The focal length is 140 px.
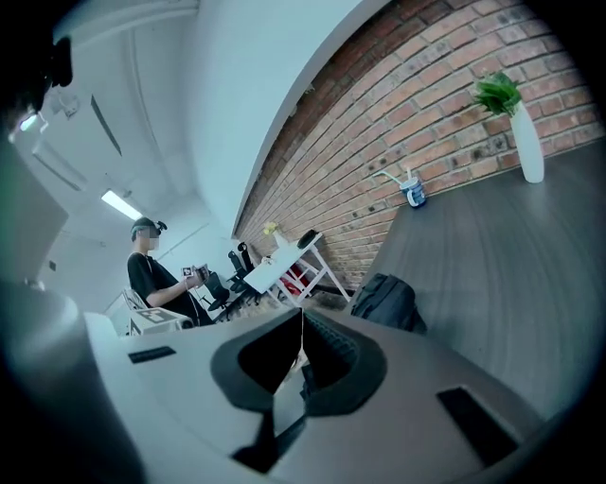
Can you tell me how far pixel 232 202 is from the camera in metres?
1.765

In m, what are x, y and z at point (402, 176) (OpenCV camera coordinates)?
(0.416, -0.256, 0.498)

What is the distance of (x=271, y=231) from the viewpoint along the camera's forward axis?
141.0 centimetres

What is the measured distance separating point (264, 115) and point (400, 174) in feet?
2.376

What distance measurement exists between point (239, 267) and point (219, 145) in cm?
282.8

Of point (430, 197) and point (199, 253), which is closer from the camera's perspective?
point (430, 197)

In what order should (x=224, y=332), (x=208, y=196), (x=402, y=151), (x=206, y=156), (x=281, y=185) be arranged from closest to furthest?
(x=224, y=332) < (x=402, y=151) < (x=281, y=185) < (x=206, y=156) < (x=208, y=196)

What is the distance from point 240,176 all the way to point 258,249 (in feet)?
5.775

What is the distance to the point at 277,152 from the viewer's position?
891 millimetres

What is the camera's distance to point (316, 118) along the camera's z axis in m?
0.580

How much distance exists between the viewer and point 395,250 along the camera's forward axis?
0.369 metres

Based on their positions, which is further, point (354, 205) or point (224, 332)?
point (354, 205)

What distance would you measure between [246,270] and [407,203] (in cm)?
326.1

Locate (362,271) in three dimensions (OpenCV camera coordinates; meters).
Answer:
(0.461, 0.270, 1.052)

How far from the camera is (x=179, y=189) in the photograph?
110.37 inches

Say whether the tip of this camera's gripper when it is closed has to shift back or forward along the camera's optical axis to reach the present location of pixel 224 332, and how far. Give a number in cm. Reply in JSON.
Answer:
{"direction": "back", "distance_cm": 4.2}

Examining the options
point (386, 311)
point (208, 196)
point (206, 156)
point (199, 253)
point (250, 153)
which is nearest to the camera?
point (386, 311)

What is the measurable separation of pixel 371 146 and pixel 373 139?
0.110 ft

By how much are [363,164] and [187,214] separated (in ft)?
13.702

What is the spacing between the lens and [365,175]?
2.010 ft

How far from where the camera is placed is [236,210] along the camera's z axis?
6.011 ft

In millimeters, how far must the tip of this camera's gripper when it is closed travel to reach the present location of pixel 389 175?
630

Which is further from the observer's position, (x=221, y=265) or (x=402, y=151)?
(x=221, y=265)

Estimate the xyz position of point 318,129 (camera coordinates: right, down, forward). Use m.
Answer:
(0.077, -0.546, 0.613)

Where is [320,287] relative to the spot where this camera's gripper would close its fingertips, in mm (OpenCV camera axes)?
(222, 579, 1607)

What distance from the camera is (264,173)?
113.8cm

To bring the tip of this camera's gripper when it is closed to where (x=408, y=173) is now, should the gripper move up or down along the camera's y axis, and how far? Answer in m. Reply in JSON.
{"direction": "up", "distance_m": 0.306}
